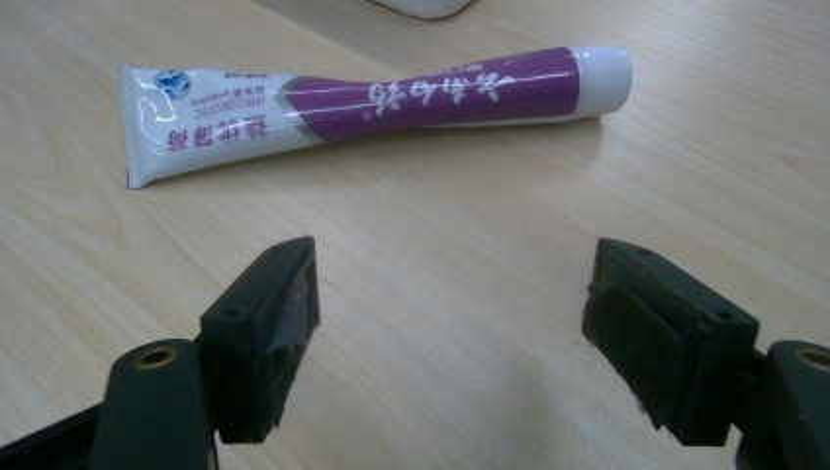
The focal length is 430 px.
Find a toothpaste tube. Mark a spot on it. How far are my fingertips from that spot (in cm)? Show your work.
Where the fingertips would meet: at (447, 259), depth ≈ 11.2 cm
Toothpaste tube: at (208, 118), depth ≈ 15.6 cm
Ahead = object depth - fingertip depth = 15.6 - 11.2 = 4.4 cm
Right of the fingertips ≈ -8.5 cm
Down from the fingertips ≈ -4.9 cm
Total distance = √(ahead² + right² + down²) = √(4.4² + (-8.5)² + (-4.9)²) = 10.8 cm
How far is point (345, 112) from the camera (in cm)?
15.4
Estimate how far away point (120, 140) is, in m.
0.177
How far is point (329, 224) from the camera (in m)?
0.156
